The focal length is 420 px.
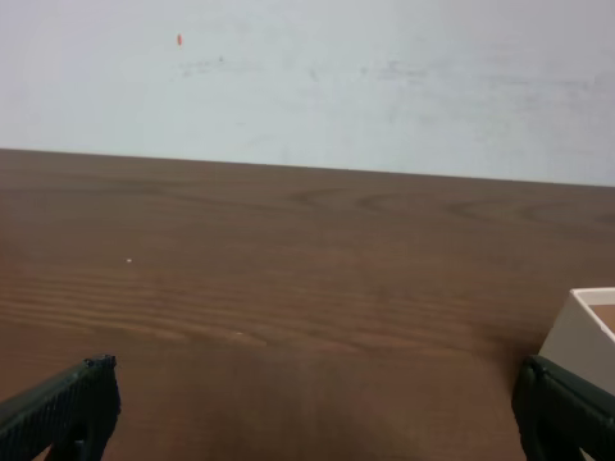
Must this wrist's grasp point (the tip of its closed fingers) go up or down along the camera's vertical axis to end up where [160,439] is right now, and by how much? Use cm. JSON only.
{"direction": "down", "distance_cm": 9.4}

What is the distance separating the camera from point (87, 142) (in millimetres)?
618

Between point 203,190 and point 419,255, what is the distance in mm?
285

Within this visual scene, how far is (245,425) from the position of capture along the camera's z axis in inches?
10.38

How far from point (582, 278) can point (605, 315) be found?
211 mm

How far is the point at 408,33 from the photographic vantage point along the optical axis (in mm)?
516

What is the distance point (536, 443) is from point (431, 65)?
52.5 centimetres

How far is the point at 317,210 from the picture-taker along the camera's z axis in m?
0.506

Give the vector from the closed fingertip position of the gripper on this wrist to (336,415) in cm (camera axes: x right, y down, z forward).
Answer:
(1.9, 8.8, 17.7)

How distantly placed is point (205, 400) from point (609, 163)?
623 mm

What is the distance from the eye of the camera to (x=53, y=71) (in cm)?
56.7

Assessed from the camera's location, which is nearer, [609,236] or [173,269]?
[173,269]

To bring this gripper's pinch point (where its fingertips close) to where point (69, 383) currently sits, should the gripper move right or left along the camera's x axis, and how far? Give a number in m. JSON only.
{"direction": "left", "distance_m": 0.045}

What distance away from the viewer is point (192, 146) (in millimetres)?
611

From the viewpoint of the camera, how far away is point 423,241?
45.7cm

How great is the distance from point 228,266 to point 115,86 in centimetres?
34.5

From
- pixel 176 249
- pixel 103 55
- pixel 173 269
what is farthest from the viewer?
pixel 103 55

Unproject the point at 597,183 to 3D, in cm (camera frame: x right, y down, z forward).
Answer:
(42.7, -6.9, 60.3)

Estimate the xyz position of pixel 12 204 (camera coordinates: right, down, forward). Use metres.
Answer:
(-0.350, -0.031, 0.491)

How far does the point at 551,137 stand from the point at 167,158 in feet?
1.808

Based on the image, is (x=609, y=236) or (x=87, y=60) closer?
(x=609, y=236)

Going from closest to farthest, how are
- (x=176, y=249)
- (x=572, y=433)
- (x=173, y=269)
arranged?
(x=572, y=433) → (x=173, y=269) → (x=176, y=249)

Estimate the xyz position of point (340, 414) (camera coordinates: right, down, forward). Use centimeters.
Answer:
(2.2, 12.1, 27.4)

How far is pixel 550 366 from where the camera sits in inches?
3.40

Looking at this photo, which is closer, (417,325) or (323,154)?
(417,325)

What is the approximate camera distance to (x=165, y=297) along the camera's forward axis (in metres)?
0.362

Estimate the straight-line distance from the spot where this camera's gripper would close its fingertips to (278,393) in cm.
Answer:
20.5
